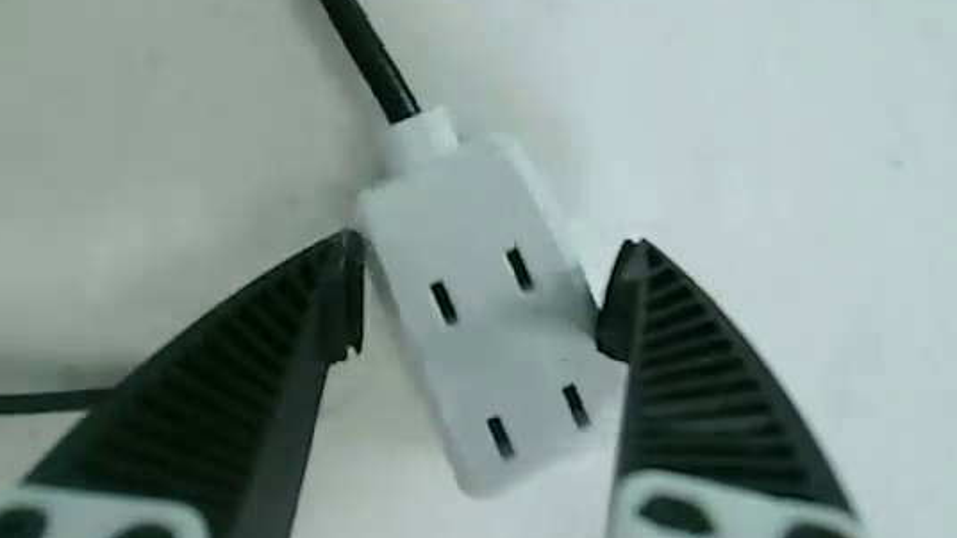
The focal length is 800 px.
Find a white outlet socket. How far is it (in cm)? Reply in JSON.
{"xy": [493, 342], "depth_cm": 12.4}
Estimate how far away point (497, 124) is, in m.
0.131
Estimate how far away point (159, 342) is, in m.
0.132
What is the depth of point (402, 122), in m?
0.127
